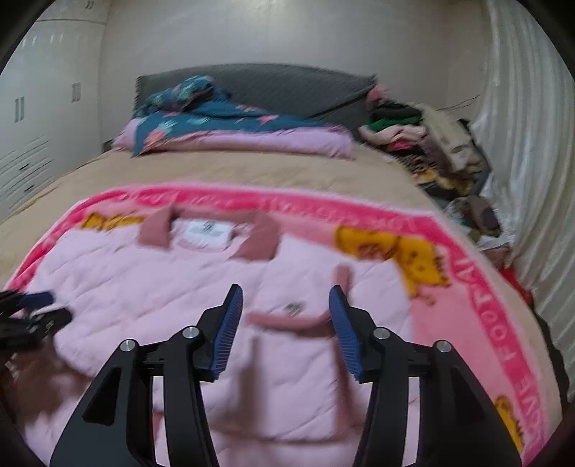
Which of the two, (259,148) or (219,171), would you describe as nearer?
(219,171)

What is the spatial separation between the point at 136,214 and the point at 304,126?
0.943 meters

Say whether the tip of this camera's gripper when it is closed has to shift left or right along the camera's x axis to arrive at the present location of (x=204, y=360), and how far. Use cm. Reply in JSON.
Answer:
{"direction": "left", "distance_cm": 2.9}

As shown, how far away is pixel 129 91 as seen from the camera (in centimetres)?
144.9

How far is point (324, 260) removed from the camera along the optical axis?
296 millimetres

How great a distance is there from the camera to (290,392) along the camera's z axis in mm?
130

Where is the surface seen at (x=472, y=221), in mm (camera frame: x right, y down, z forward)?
(1140, -95, 997)

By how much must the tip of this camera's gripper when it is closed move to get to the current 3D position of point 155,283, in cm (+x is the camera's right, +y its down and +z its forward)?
(-12.4, 0.8, 4.8)

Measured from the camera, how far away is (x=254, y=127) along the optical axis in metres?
1.029

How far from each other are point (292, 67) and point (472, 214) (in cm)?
174.8

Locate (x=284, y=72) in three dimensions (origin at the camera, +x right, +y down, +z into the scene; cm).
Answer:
(-2.0, -133.6, 143.2)

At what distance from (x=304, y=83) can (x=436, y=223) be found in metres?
1.559

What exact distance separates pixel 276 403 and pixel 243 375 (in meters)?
0.033

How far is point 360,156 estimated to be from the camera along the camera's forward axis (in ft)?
3.719

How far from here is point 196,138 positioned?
933 mm

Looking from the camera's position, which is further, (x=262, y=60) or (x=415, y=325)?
(x=262, y=60)

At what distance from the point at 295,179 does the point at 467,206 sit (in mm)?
1206

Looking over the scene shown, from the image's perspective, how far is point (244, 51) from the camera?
4.605ft

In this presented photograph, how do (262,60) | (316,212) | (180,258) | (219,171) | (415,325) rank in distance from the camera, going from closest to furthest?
1. (180,258)
2. (415,325)
3. (316,212)
4. (219,171)
5. (262,60)

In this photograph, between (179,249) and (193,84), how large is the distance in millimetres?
1208

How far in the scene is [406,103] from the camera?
4.302ft

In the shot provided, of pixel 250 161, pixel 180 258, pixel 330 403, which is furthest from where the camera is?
pixel 250 161

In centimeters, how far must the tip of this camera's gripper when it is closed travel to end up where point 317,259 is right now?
17.7

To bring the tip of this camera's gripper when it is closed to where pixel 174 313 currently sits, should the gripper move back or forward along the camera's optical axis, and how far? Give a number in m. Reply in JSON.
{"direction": "forward", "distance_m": 0.031}

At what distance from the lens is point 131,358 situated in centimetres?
5.5

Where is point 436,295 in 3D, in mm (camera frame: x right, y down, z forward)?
(239, 95, 284)

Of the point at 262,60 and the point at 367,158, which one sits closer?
the point at 367,158
